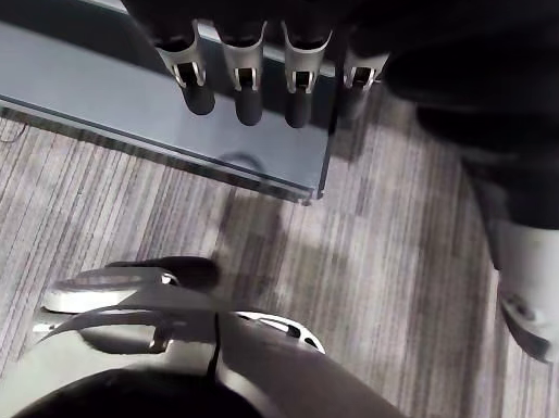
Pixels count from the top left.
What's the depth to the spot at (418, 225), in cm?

About 69.1 centimetres from the camera.

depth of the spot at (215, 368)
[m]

It's 0.120 metres away.

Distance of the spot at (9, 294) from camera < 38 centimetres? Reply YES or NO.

NO

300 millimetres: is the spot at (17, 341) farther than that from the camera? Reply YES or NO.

YES

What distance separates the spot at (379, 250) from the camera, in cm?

Approximately 66.1 centimetres.

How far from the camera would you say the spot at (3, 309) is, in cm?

Maybe 51.4 centimetres.

